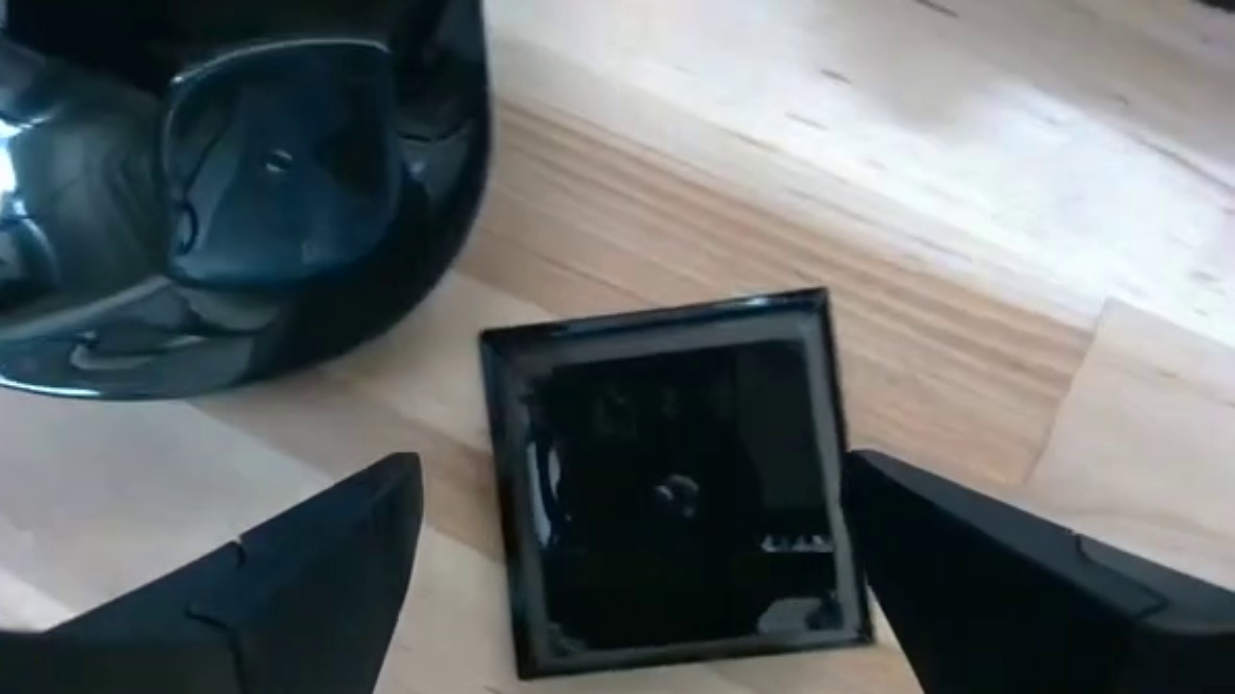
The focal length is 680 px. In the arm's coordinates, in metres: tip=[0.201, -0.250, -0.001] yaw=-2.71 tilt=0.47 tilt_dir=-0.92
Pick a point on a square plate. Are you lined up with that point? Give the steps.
Square plate: pixel (672, 476)
Where the gripper would land: (645, 472)
Error right in the picture: about 0.004 m
Error up in the picture: about -0.001 m
Picture right, in the arm's axes = (cos(yaw), sin(yaw)) = (cos(-2.71), sin(-2.71)) = (-0.908, -0.418)
Picture up, in the arm's axes = (-sin(yaw), cos(yaw)) = (0.418, -0.908)
Move = error right * picture right + error up * picture up = 0.004 * (-0.908, -0.418) + (-0.001) * (0.418, -0.908) = (-0.004, -0.001) m
Goal = tip + move = (0.201, -0.250) + (-0.004, -0.001) = (0.197, -0.251) m
Length of the move = sqrt((-0.004)^2 + (-0.001)^2) = 0.004 m
Lined up (within 0.02 m)? 0.004 < 0.02, so yes
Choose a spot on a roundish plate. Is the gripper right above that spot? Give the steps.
Roundish plate: pixel (215, 176)
Where the gripper would land: (645, 472)
Error right in the picture: about -0.060 m
Error up in the picture: about 0.043 m
Picture right, in the arm's axes = (cos(yaw), sin(yaw)) = (cos(-2.71), sin(-2.71)) = (-0.908, -0.418)
Picture up, in the arm's axes = (-sin(yaw), cos(yaw)) = (0.418, -0.908)
Move = error right * picture right + error up * picture up = -0.060 * (-0.908, -0.418) + 0.043 * (0.418, -0.908) = (0.072, -0.014) m
Goal = tip + move = (0.201, -0.250) + (0.072, -0.014) = (0.273, -0.264) m
Length of the move = sqrt(0.072^2 + (-0.014)^2) = 0.073 m
Lined up (within 0.02 m)? 0.073 >= 0.02, so no
